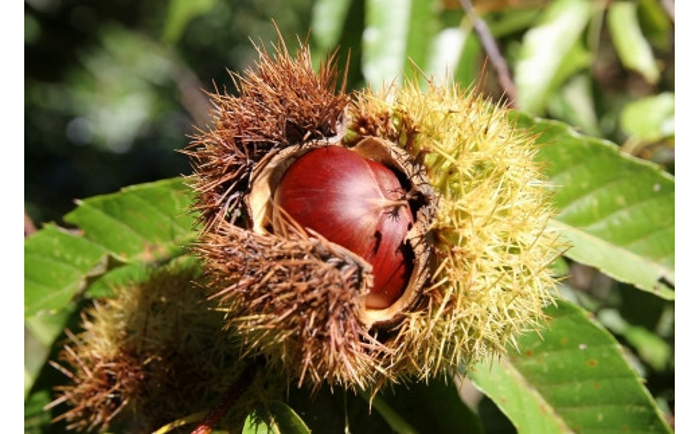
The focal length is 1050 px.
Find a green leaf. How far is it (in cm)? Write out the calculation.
Pixel: (609, 206)
Edges: (522, 113), (674, 297)
Size in pixels = √((674 − 522)² + (297 − 113)²) = 239 px
Physical size ≈ 6.1 cm
Depth = focal length × physical size / size in pixels = 1050 × 6.1 / 239 = 26.8 cm
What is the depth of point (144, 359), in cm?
24.0
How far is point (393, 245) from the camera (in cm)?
20.9
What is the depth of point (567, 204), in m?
0.267
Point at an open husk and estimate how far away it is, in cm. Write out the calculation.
Pixel: (332, 281)
Edges: (195, 174), (553, 284)
Size in pixels = √((553 − 195)² + (284 − 174)²) = 375 px
Physical size ≈ 7.5 cm
Depth = focal length × physical size / size in pixels = 1050 × 7.5 / 375 = 21.0 cm
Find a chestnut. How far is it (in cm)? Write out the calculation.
Pixel: (354, 212)
Edges: (303, 155), (409, 278)
Size in pixels = √((409 − 303)² + (278 − 155)²) = 162 px
Physical size ≈ 3.2 cm
Depth = focal length × physical size / size in pixels = 1050 × 3.2 / 162 = 20.7 cm
